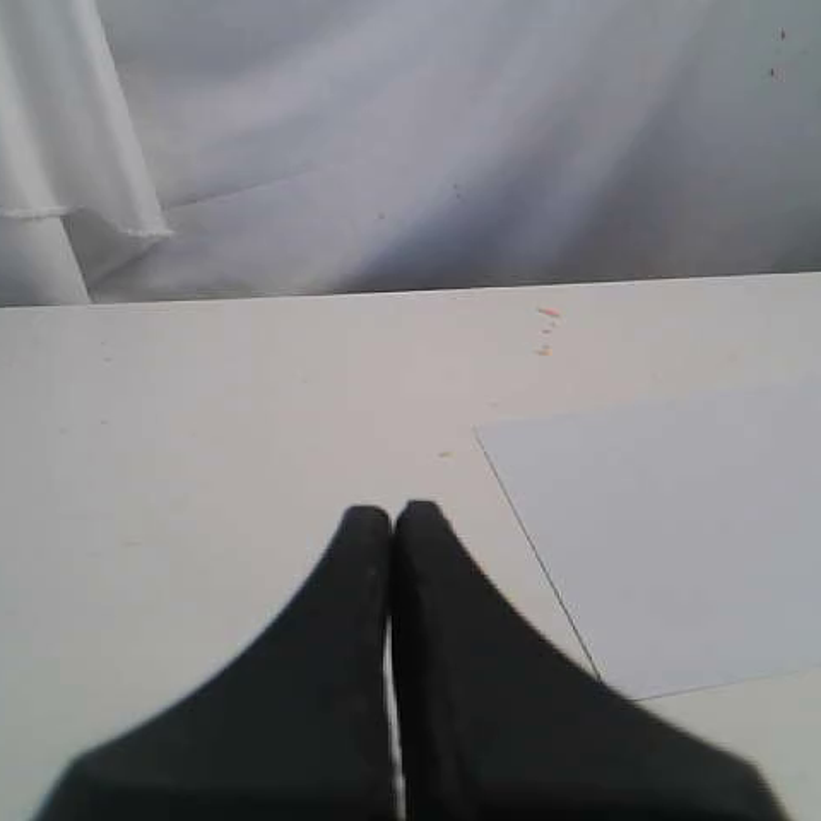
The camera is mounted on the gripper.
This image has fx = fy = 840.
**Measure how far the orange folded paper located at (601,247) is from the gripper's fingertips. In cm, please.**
This image doesn't seem to have an orange folded paper in it.

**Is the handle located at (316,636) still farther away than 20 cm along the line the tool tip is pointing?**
No handle in view, so I can't say.

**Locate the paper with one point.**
(729,512)

